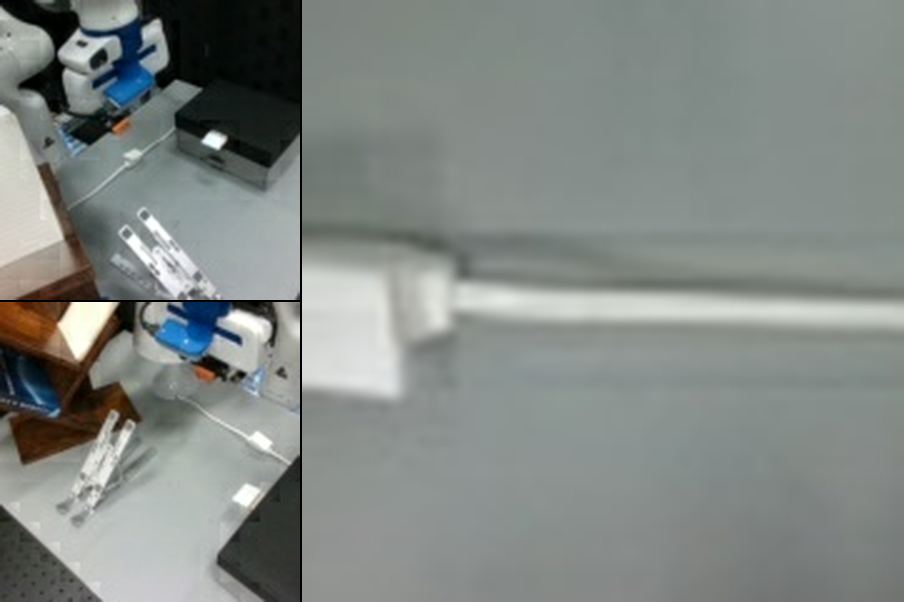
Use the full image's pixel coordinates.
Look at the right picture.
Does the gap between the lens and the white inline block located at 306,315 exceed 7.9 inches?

Yes

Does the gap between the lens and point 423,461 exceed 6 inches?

Yes

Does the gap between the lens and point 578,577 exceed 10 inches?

Yes

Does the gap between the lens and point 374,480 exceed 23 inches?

No

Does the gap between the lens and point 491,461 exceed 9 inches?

Yes

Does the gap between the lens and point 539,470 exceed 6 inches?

Yes

